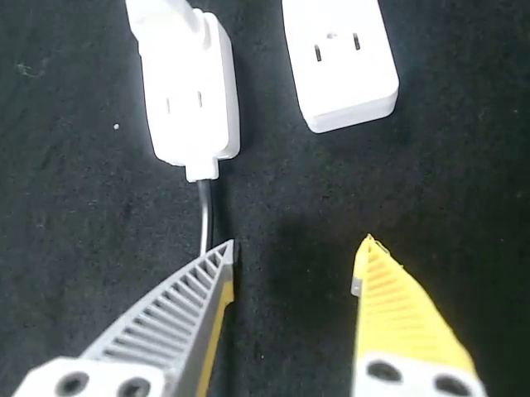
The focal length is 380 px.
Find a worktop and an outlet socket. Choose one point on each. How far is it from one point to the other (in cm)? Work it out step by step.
Worktop: pixel (66, 208), depth ≈ 15.7 cm
Outlet socket: pixel (340, 63), depth ≈ 11.6 cm
Offset in the image plane ≈ 11.4 cm
Depth offset = 15.7 - 11.6 = 4.1 cm
Distance = sqrt(offset in the image plane^2 + depth offset^2) = sqrt(11.4^2 + 4.1^2) = 12.1 cm
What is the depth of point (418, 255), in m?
0.13
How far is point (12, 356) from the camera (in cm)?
15.6
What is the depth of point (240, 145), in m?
0.14
